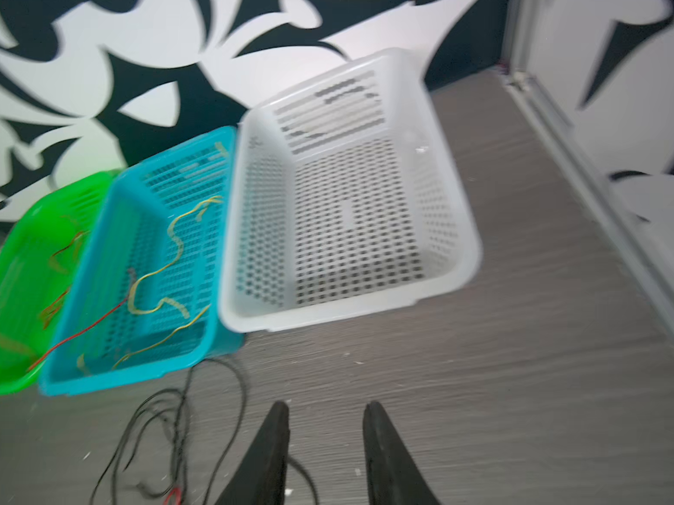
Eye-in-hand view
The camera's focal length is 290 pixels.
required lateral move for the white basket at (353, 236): Right.
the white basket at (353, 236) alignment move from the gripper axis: Right: 2.8 cm, down: 8.2 cm.
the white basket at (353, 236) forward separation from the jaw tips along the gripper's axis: 31.5 cm.
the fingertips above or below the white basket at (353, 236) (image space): Below.
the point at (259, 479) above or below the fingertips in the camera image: Below.
